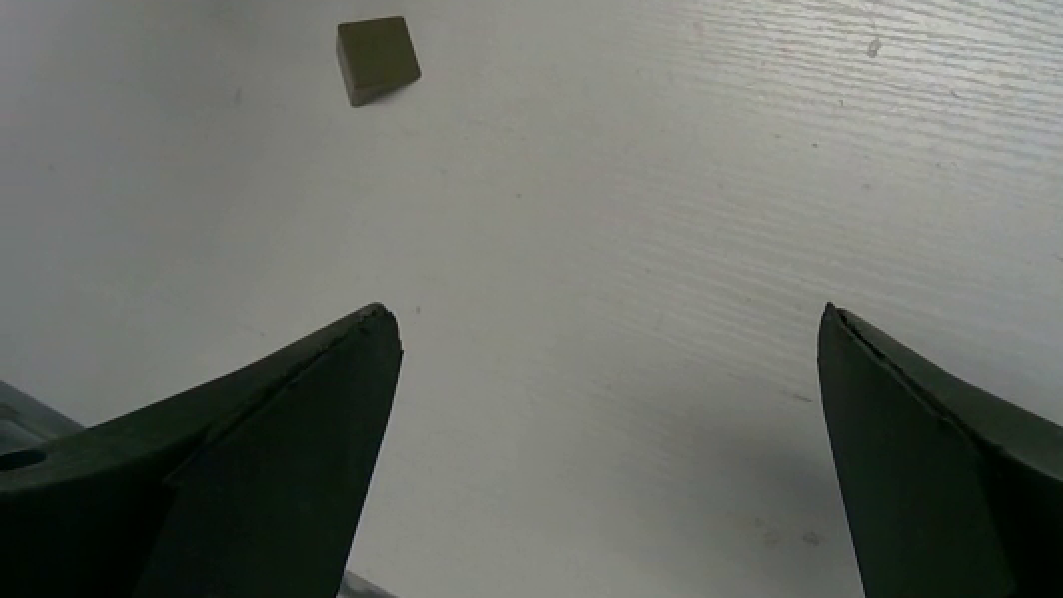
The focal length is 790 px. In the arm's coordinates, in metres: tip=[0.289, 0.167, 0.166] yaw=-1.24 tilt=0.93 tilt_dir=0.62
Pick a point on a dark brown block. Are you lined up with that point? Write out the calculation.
Dark brown block: pixel (374, 47)
Where the gripper would land if lowered vertically: (771, 280)
Gap right in the image: about -0.170 m
Gap up in the image: about 0.097 m
Image right, in the arm's axes = (cos(yaw), sin(yaw)) = (cos(-1.24), sin(-1.24)) = (0.325, -0.946)
Image up, in the arm's axes = (-sin(yaw), cos(yaw)) = (0.946, 0.325)
Move = gap right * image right + gap up * image up = -0.170 * (0.325, -0.946) + 0.097 * (0.946, 0.325) = (0.037, 0.192) m
New position = tip + move = (0.289, 0.167) + (0.037, 0.192) = (0.326, 0.359) m
Length of the move = sqrt(0.037^2 + 0.192^2) = 0.196 m
Lined up (within 0.02 m)? 0.196 >= 0.02, so no
